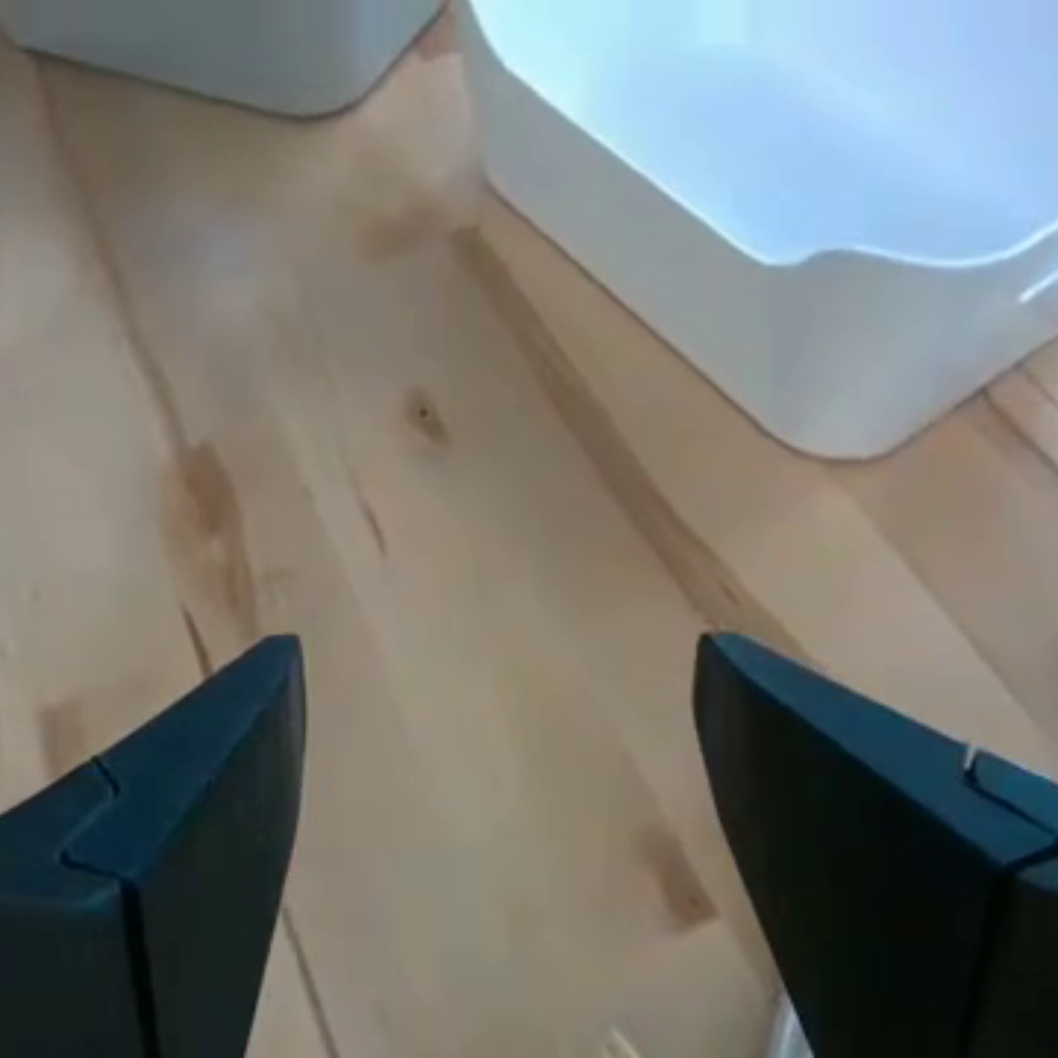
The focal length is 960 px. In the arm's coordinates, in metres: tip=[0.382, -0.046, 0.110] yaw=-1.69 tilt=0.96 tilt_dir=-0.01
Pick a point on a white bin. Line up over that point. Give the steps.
White bin: pixel (859, 180)
Where the gripper would land: (560, 912)
Offset right in the image ≈ 0.114 m
Offset up in the image ≈ 0.227 m
Image right, in the arm's axes = (cos(yaw), sin(yaw)) = (cos(-1.69), sin(-1.69)) = (-0.119, -0.993)
Image up, in the arm's axes = (-sin(yaw), cos(yaw)) = (0.993, -0.119)
Move = offset right × image right + offset up × image up = 0.114 × (-0.119, -0.993) + 0.227 × (0.993, -0.119) = (0.212, -0.140) m
Target = tip + move = (0.382, -0.046) + (0.212, -0.140) = (0.594, -0.186) m
Distance to move = √(0.212² + (-0.140)²) = 0.254 m
Already lined up (within 0.02 m)? 0.254 ≥ 0.02, so no
